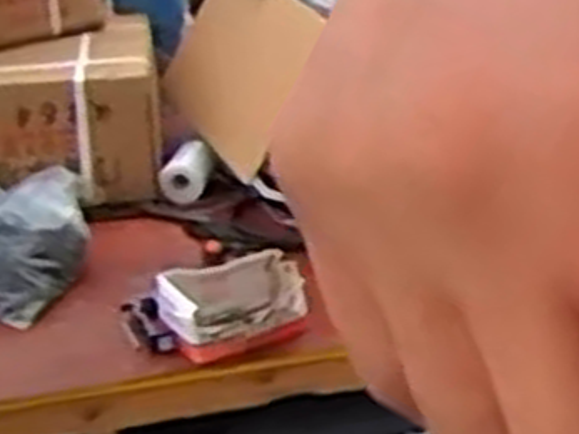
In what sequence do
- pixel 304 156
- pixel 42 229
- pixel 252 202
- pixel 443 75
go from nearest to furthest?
pixel 443 75 < pixel 304 156 < pixel 42 229 < pixel 252 202

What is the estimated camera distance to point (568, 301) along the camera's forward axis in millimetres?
167

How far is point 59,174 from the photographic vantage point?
69.88 inches

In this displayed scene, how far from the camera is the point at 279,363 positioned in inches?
59.80

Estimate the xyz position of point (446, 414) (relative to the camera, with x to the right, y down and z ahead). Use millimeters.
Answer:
(23, 30, 196)

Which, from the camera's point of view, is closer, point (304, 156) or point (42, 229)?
point (304, 156)

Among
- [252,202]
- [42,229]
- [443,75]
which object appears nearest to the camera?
[443,75]

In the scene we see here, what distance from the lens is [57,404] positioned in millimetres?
1451

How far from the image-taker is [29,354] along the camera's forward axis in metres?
1.549

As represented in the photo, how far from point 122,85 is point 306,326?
1.916 feet

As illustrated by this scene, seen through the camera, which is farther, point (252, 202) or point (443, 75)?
point (252, 202)

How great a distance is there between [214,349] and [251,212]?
1.433 ft

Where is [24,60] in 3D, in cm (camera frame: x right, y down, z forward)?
(-39.7, -23.3, 195.6)

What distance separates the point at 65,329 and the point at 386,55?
1.450m

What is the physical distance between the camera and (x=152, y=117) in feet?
6.530

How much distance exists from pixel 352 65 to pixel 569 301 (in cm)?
4.7

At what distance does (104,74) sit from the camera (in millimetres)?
1912

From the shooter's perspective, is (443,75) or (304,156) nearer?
(443,75)

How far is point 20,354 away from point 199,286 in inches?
8.99

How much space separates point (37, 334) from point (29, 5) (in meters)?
0.694

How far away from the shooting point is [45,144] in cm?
186.3

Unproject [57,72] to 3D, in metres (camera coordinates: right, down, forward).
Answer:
(-0.337, -0.209, 1.902)

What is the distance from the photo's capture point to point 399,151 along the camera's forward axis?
0.180 metres
